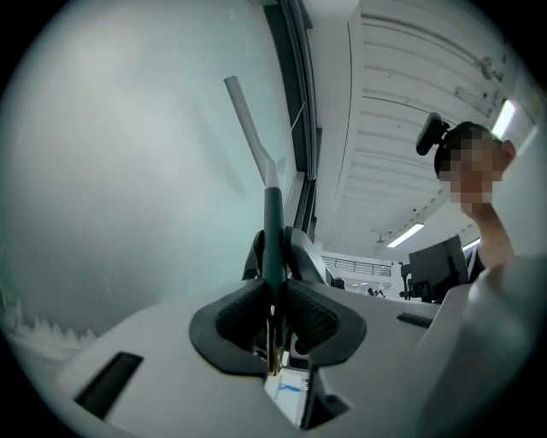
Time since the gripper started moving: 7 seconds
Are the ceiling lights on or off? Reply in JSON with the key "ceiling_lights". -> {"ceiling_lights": "on"}
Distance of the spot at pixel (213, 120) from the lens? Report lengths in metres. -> approx. 0.165 metres
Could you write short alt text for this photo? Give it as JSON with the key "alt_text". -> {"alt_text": "Fisheye view from a gripper with dark jaws around a slim green and grey object, in a bright indoor room"}
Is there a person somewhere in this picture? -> Yes, a person is on the right side of the picture.
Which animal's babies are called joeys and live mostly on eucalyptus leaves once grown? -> That animal is the koala.
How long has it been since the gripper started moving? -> It has been 7 seconds since the gripper started moving.
